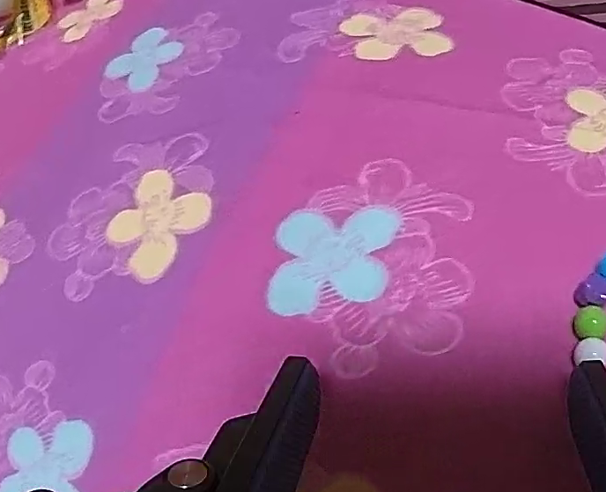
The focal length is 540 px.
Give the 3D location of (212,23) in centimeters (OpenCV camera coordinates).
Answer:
(-4.5, -9.9, 23.0)

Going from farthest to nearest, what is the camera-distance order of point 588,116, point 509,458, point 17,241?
1. point 17,241
2. point 588,116
3. point 509,458

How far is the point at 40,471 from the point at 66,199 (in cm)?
9.8

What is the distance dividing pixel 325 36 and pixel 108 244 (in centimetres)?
11.6

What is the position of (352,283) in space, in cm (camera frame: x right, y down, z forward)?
(1.4, 1.0, 15.1)

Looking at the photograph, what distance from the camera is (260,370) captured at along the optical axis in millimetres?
144

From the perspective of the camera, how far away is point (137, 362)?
153mm

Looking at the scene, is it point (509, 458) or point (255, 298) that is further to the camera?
point (255, 298)

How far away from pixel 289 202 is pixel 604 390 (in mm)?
108

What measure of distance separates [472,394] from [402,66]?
122 millimetres

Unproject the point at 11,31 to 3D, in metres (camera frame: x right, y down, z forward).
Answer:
(-0.177, -0.119, 0.266)

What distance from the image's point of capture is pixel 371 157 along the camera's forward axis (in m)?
0.172

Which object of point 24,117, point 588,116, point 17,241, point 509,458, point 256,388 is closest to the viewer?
point 509,458

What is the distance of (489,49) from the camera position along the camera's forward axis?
0.189 metres

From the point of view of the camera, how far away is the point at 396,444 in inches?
4.96

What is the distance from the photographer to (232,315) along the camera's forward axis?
15.4 centimetres

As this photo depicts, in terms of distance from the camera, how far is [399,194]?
0.163 m

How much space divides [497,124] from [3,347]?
18.6 cm

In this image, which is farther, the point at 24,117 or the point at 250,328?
the point at 24,117

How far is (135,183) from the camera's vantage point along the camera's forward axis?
0.619 ft

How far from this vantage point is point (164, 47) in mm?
228

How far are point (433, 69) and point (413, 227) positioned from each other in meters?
0.068

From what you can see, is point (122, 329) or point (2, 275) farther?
point (2, 275)
